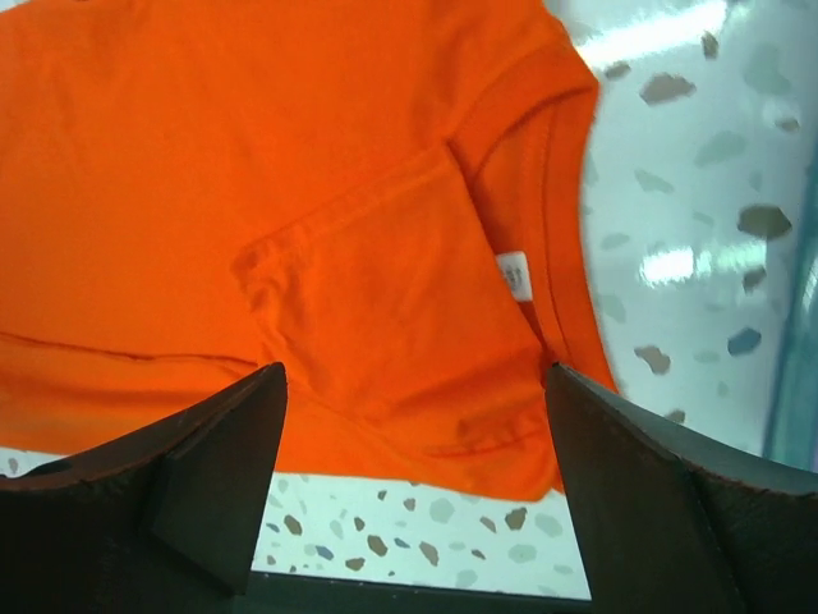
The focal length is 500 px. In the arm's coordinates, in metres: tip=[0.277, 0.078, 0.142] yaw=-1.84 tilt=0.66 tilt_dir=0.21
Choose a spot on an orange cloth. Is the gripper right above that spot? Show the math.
Orange cloth: pixel (336, 160)
Spot straight below the gripper: (499, 280)
Gap right in the image ≈ -0.090 m
Gap up in the image ≈ 0.060 m
Image right, in the arm's axes = (cos(yaw), sin(yaw)) = (cos(-1.84), sin(-1.84)) = (-0.266, -0.964)
Image up, in the arm's axes = (-sin(yaw), cos(yaw)) = (0.964, -0.266)
Move = gap right × image right + gap up × image up = -0.090 × (-0.266, -0.964) + 0.060 × (0.964, -0.266) = (0.082, 0.071) m
Goal = tip + move = (0.277, 0.078) + (0.082, 0.071) = (0.359, 0.149) m
Distance to move = √(0.082² + 0.071²) = 0.108 m
Lined up (within 0.02 m)? 0.108 ≥ 0.02, so no
